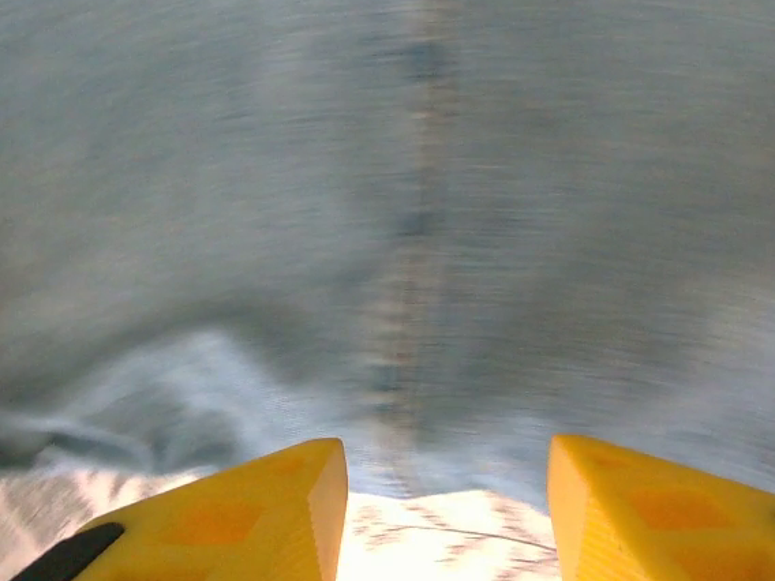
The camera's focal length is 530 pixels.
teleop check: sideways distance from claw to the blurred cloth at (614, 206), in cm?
Right by 6.1 centimeters

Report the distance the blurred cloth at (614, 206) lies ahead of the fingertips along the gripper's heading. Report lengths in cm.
Roughly 10.7 centimeters

